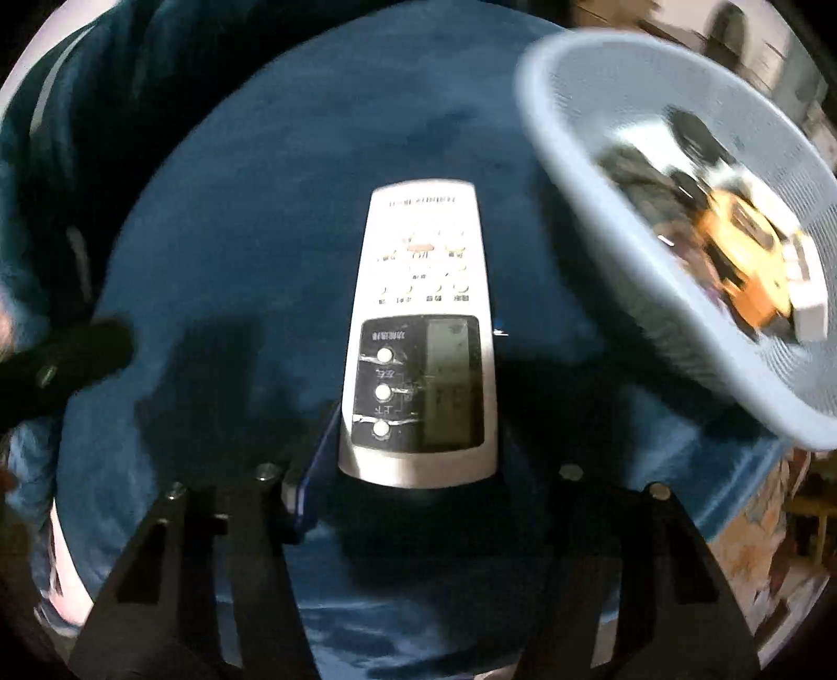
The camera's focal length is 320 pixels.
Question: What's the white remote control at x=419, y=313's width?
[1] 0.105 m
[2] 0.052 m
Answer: 2

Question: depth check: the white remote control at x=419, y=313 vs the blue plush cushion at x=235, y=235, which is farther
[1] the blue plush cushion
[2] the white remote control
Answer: 1

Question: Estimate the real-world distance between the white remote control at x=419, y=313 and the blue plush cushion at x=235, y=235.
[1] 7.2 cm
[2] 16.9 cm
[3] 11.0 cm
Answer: 2

